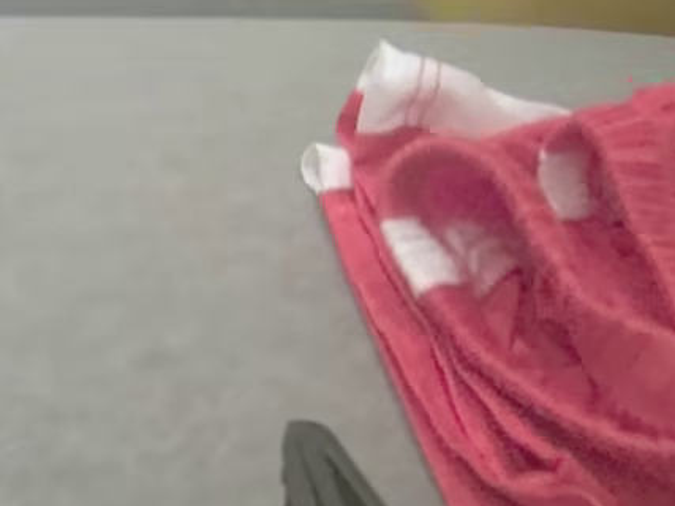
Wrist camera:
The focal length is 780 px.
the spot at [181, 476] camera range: 14.8 centimeters
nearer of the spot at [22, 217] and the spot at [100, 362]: The spot at [100, 362]
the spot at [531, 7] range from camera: 64.9 centimeters
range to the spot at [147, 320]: 17.9 centimeters
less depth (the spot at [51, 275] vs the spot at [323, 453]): The spot at [323, 453]
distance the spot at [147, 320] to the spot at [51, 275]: 2.7 centimeters
